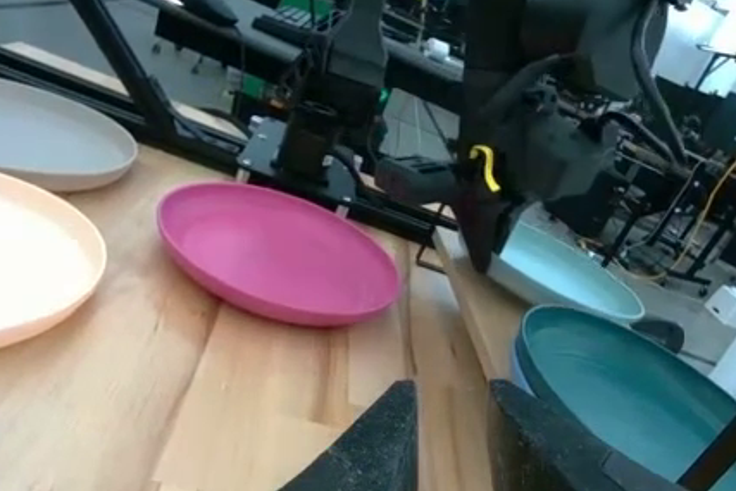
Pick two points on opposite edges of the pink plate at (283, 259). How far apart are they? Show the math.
Real size ≈ 19.1 cm
Edges: (159, 216), (397, 295)
Size in the image = sqrt((397 - 159)^2 + (295 - 216)^2) = 251 px
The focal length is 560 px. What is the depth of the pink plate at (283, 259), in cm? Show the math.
Distance from the camera = focal length * real size / size in the image = 560 * 19.1 / 251 = 42.6 cm
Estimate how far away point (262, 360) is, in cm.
35.6
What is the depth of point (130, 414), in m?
0.277
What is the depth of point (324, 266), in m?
0.490
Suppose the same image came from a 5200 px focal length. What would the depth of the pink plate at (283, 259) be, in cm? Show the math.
Distance from the camera = focal length * real size / size in the image = 5200 * 19.1 / 251 = 395.7 cm
